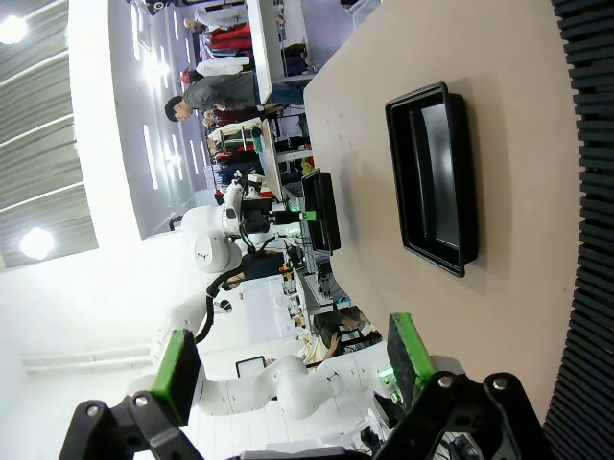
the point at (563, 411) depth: 0.6 ft
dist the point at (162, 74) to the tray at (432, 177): 22.1 ft
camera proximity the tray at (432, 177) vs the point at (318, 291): The tray at (432, 177)
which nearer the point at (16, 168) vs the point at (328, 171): The point at (328, 171)
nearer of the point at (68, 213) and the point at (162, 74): The point at (68, 213)
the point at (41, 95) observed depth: 11.3 ft
